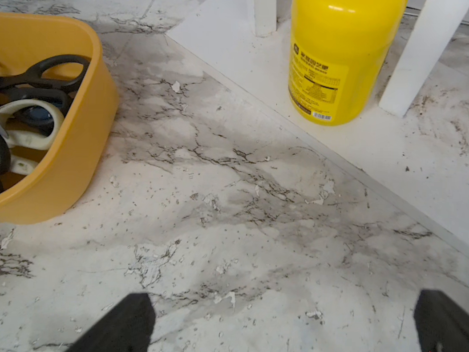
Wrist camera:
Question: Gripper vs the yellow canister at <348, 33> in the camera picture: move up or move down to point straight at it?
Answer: up

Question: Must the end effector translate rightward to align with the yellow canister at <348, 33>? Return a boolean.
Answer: true

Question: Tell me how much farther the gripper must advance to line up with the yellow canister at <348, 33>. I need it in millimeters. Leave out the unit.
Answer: 126

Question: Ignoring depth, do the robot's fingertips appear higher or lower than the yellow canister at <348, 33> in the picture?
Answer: lower

